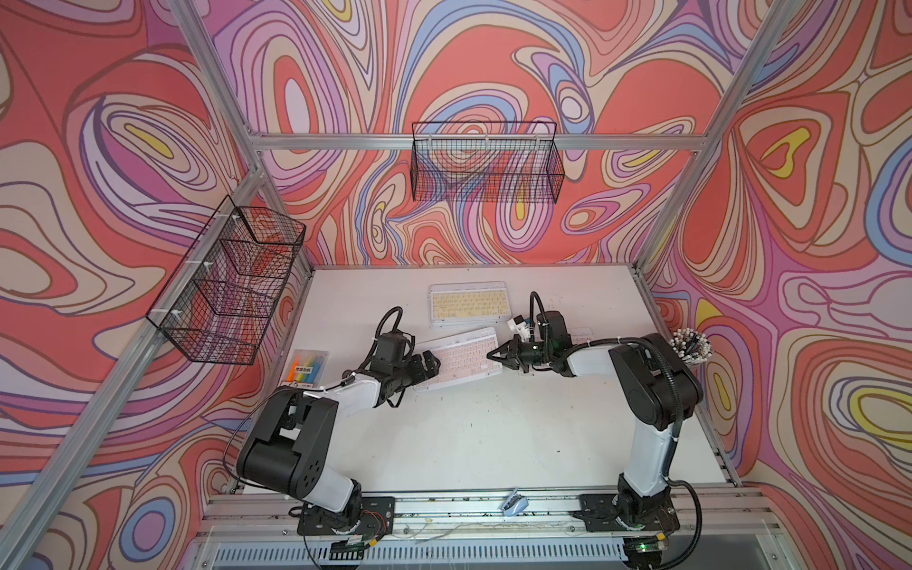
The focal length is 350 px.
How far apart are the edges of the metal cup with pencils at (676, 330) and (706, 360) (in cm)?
8.7
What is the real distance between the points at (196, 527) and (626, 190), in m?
1.373
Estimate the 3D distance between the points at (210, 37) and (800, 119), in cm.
121.0
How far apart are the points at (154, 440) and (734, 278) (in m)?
1.273
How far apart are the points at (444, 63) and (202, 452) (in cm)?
102.0
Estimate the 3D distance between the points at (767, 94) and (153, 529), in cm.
151.8
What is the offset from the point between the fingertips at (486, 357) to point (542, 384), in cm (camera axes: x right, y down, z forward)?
15.3, 7.6, 1.3
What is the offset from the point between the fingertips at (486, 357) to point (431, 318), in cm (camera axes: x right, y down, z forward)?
-16.0, -9.9, 13.0
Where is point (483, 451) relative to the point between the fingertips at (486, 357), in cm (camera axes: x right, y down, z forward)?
-1.5, 21.4, -9.1
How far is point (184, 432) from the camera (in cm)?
71.1
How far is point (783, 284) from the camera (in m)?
0.712
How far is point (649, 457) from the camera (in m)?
0.594
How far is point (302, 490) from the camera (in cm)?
44.7
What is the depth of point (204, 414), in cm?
77.0
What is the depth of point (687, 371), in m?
0.544
